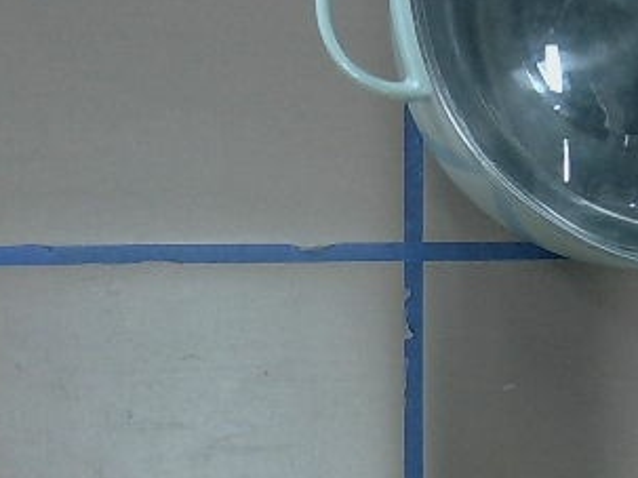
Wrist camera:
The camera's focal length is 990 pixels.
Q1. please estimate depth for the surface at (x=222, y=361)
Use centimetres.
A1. roughly 52.4 centimetres

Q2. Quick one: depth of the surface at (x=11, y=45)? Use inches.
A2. roughly 20.6 inches

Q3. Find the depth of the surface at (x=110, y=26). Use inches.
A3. roughly 20.5 inches

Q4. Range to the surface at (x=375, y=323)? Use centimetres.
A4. roughly 51.8 centimetres

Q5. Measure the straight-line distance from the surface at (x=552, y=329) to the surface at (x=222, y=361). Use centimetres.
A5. roughly 17.5 centimetres

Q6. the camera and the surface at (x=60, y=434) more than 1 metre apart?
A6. no

